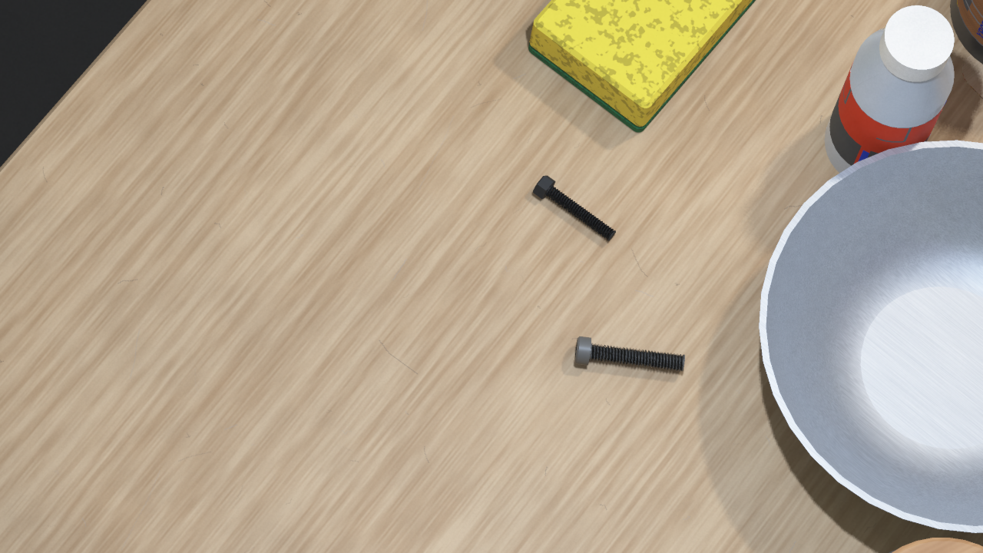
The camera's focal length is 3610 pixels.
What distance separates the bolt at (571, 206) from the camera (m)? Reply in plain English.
Relative to the camera, the bolt at (571, 206) sits at a depth of 1.62 m.
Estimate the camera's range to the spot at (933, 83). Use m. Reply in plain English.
The spot at (933, 83) appears at a camera distance of 1.55 m.
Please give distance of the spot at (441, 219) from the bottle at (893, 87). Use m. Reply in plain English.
The distance separating the spot at (441, 219) and the bottle at (893, 87) is roughly 0.21 m.
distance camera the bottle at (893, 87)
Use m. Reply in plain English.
The bottle at (893, 87) has a depth from the camera of 1.55 m.
